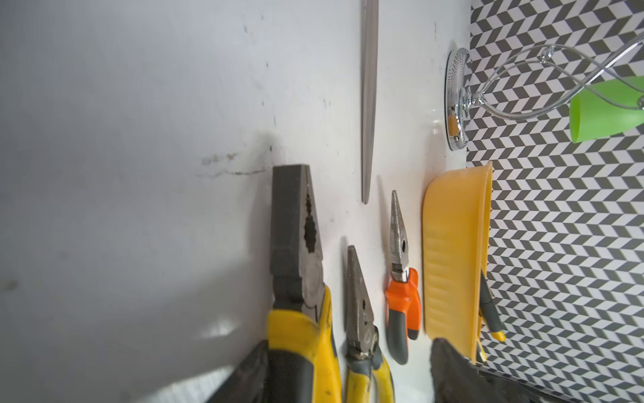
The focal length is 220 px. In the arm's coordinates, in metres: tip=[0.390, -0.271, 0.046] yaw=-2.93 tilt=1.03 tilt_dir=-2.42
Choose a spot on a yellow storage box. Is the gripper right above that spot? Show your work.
Yellow storage box: at (453, 251)
Spot straight below the gripper: (326, 337)
Offset right in the image ≈ 0.212 m
Offset up in the image ≈ 0.007 m
Image right, in the arm's axes = (cos(yaw), sin(yaw)) = (cos(-2.93), sin(-2.93)) = (-0.978, -0.210)
Image up, in the arm's axes = (-sin(yaw), cos(yaw)) = (0.210, -0.978)
Move = offset right * image right + offset up * image up = 0.212 * (-0.978, -0.210) + 0.007 * (0.210, -0.978) = (-0.206, -0.051) m
Goal = tip + move = (0.390, -0.271) + (-0.206, -0.051) = (0.184, -0.322) m
Length of the move = sqrt((-0.206)^2 + (-0.051)^2) = 0.212 m
Lined up (within 0.02 m)? 0.212 >= 0.02, so no
